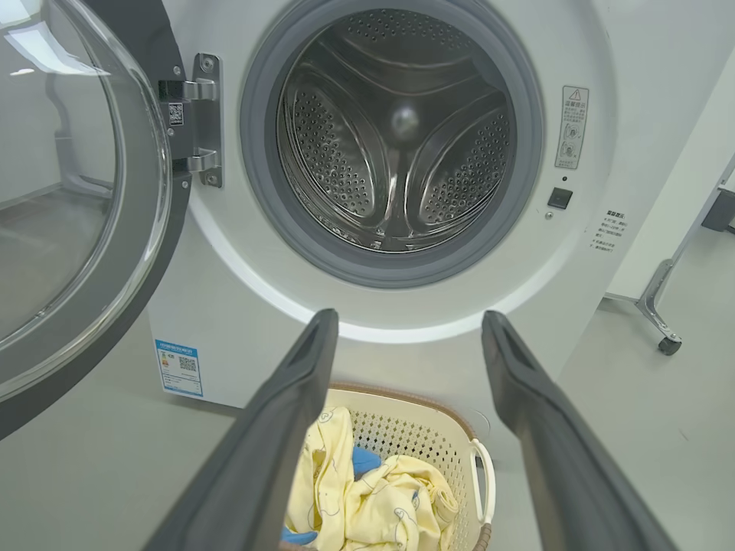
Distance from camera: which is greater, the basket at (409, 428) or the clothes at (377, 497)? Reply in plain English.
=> Looks like the basket.
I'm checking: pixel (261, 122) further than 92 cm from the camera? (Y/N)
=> N
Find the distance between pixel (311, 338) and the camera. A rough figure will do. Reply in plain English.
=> 10 cm or so.
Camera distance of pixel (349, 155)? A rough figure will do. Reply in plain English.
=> 45 cm.
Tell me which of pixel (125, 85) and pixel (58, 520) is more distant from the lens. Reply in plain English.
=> I think pixel (58, 520).
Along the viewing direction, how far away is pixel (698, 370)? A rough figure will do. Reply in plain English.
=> Estimated at 96 cm.
